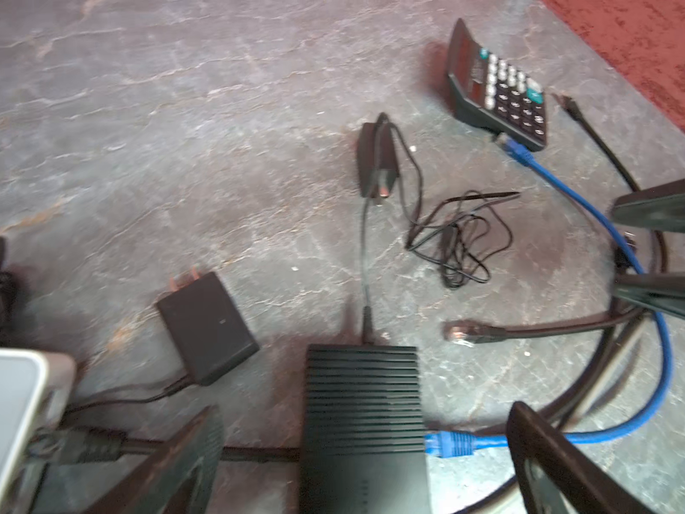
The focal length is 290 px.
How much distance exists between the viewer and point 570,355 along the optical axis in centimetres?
21.8

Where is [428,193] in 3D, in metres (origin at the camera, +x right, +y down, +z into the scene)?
(0.082, -0.056, 0.268)

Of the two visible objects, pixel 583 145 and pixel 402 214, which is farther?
pixel 583 145

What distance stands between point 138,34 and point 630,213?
0.415 metres

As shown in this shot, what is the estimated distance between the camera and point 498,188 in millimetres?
286

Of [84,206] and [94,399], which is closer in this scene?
[94,399]

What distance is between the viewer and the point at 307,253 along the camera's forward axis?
224mm

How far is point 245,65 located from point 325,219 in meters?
0.188

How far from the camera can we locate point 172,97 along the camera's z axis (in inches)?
10.61

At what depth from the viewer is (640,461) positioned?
0.191m

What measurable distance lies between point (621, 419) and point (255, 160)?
345mm

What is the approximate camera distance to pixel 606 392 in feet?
0.687

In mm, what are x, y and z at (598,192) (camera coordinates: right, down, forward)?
(294, -69, 308)

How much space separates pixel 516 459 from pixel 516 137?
320 mm

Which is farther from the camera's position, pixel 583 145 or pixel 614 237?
pixel 583 145

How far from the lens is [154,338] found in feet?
0.606

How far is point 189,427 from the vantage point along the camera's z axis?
8.5 centimetres
